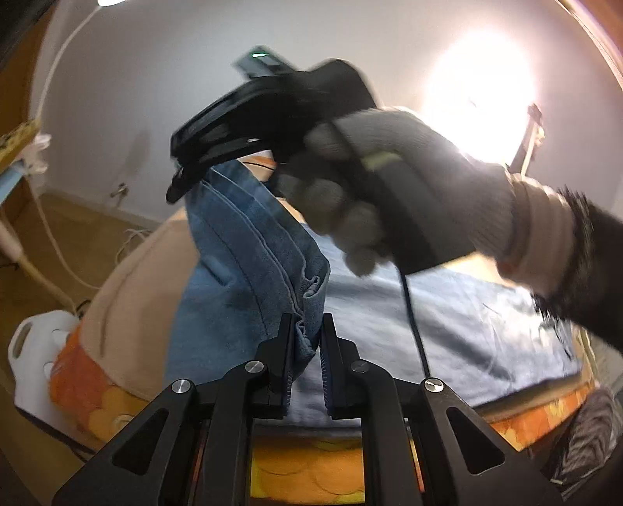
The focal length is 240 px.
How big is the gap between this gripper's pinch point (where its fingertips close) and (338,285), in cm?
10.0

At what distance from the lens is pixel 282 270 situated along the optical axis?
5.30 inches

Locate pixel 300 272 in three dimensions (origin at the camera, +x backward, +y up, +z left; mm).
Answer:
(-129, -8, 5)

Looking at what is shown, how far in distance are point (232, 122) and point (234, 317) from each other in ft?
0.39

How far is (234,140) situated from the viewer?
0.12 m

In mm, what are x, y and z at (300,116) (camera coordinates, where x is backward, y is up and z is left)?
(-105, 70, 5)

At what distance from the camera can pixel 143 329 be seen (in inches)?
6.39

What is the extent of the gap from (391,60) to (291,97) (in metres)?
0.53

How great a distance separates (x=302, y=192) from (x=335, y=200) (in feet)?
0.07

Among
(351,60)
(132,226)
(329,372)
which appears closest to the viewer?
(329,372)

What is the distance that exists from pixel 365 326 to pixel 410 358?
0.05 meters

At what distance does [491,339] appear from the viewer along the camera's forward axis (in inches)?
8.82

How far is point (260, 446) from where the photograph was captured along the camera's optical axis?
11.8 centimetres

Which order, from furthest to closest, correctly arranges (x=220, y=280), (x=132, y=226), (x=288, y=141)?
(x=132, y=226)
(x=220, y=280)
(x=288, y=141)

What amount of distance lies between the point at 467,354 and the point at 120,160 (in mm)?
1002

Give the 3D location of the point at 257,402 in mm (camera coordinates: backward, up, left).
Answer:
(-65, -46, 17)

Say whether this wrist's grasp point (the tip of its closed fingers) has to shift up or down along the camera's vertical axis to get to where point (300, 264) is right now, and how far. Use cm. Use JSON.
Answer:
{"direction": "up", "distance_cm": 3.1}

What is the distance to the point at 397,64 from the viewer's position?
15.99 inches

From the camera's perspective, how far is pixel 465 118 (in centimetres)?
45.1

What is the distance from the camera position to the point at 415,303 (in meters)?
0.23

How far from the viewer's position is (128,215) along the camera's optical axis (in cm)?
70.1

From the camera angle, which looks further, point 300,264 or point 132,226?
point 132,226

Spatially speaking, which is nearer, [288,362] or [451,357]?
[288,362]

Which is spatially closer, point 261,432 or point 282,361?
point 282,361

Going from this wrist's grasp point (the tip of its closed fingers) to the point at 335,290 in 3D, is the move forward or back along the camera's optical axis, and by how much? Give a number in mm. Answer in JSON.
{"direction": "forward", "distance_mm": 92}

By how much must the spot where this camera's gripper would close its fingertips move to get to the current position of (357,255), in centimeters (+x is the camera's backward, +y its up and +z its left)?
(0.8, 3.6, -2.5)

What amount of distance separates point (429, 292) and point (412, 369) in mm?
107
